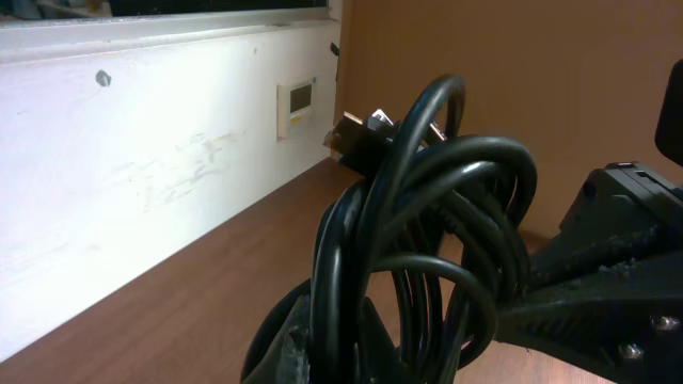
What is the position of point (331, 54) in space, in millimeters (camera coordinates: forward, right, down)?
(865, -27, -344)

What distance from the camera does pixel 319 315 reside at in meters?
0.080

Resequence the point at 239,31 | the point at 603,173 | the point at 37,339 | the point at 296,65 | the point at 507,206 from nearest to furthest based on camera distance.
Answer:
1. the point at 507,206
2. the point at 603,173
3. the point at 37,339
4. the point at 239,31
5. the point at 296,65

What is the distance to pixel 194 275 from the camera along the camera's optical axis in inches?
24.01

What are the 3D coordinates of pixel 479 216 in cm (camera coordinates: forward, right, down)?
(11.2, 4.5, 0.8)

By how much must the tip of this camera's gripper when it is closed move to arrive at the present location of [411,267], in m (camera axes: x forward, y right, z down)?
(0.011, 0.022, -0.011)

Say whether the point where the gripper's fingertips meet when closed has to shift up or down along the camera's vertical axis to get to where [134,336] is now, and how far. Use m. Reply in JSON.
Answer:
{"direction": "down", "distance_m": 0.177}

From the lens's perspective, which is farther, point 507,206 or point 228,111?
point 228,111

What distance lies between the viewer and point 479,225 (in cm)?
11.4

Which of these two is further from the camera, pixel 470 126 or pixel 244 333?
pixel 470 126

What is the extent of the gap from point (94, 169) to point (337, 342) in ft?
1.710

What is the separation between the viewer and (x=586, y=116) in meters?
0.668

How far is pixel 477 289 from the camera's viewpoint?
0.121m

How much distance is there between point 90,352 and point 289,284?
0.978 feet

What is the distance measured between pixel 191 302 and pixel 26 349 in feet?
0.695

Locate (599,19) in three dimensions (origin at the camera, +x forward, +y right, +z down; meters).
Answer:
(0.598, 0.449, -0.302)

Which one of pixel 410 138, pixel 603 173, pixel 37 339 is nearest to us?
pixel 410 138

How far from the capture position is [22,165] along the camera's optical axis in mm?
401

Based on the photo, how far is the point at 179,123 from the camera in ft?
1.844

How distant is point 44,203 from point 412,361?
0.507 metres

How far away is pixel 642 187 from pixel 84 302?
0.669 metres

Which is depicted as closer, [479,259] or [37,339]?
[479,259]

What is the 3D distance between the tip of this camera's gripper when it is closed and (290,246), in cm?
61.6

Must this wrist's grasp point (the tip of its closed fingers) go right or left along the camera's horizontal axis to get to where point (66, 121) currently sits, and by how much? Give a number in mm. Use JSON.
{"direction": "left", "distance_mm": 339}

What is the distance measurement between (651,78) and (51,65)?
2.929ft

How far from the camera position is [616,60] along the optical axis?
609 mm

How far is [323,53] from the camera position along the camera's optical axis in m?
0.836
